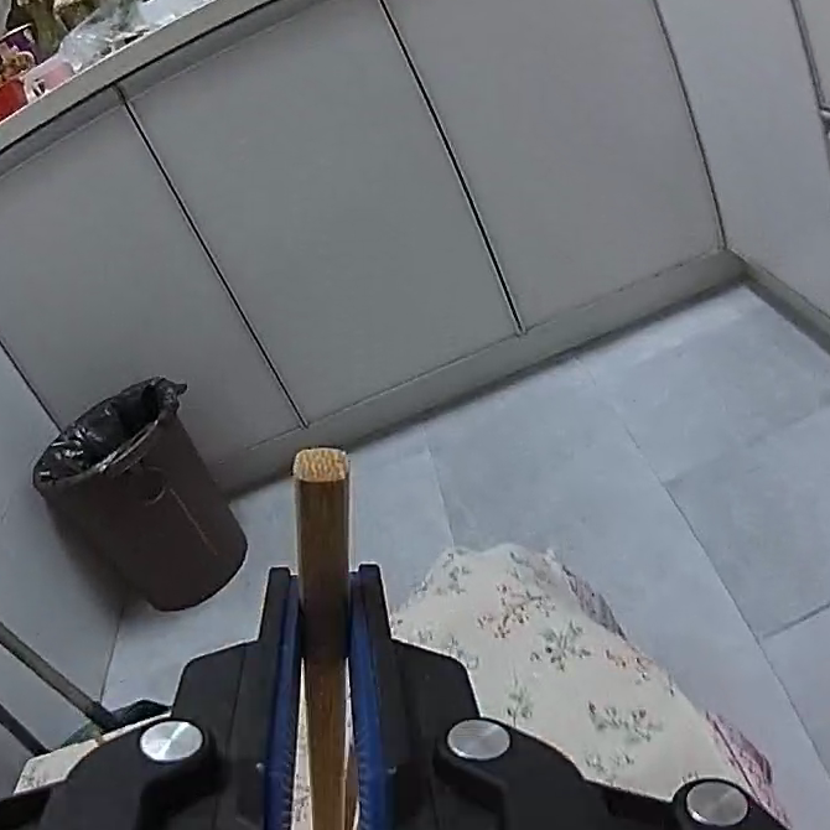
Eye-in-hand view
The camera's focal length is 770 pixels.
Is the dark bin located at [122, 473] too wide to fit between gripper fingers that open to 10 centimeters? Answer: yep
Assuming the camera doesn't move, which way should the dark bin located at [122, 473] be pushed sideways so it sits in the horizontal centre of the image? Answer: right
